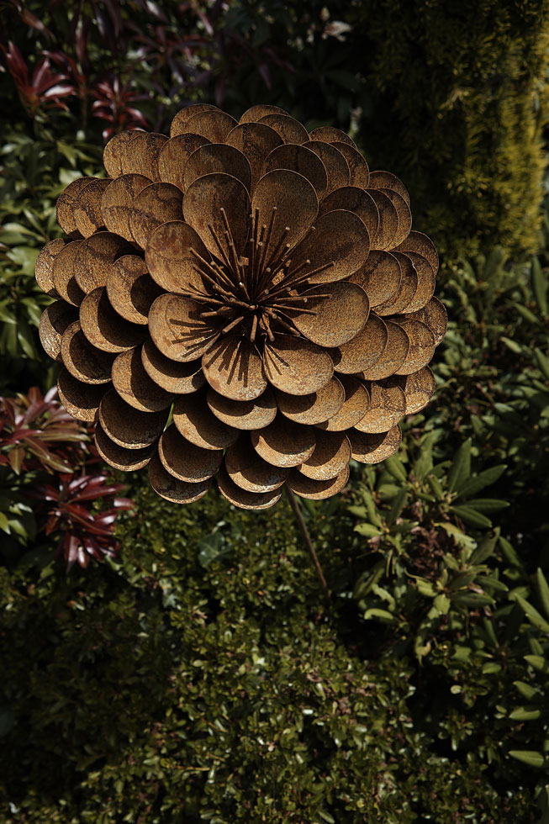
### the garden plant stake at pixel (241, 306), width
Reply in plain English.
My estimate is 35.8 centimeters.

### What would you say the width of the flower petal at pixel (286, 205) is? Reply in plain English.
It measures about 6.8 centimeters.

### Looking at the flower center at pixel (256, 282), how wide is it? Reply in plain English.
I'd estimate 11.9 centimeters.

